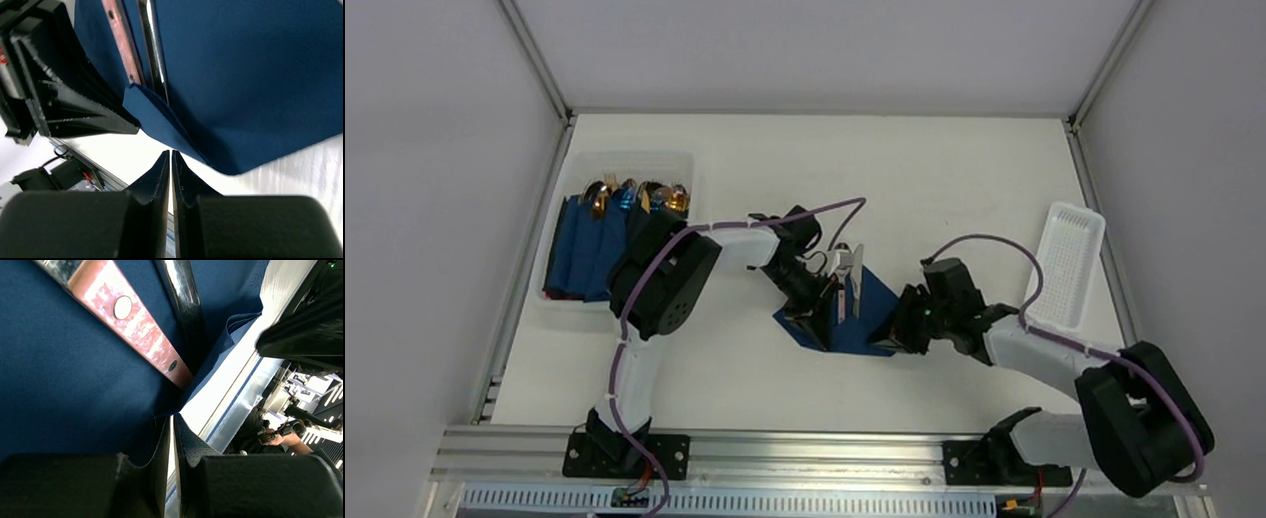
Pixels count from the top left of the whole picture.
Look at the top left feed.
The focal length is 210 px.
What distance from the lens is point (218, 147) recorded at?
0.525 ft

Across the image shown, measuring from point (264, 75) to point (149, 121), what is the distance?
10.9cm

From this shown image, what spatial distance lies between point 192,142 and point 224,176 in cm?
4.3

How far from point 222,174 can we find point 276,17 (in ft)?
0.393

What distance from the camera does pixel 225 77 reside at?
0.124 meters

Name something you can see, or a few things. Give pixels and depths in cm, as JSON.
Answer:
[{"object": "napkin", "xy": [155, 115], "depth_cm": 17.9}]

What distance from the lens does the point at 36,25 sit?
0.126m

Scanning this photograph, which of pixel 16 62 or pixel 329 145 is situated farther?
pixel 16 62

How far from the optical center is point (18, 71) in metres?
0.134

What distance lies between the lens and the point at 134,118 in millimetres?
196

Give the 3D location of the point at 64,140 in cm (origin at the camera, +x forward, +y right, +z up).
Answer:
(53.5, -28.2, -2.6)

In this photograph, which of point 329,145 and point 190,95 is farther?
point 190,95

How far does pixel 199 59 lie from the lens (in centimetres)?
13.1

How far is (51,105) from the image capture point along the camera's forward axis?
168 millimetres

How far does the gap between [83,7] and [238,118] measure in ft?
0.564

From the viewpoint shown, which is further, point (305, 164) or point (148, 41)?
point (148, 41)

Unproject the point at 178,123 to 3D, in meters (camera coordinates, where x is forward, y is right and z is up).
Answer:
(0.173, 0.007, 0.006)

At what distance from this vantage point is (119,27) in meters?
0.154
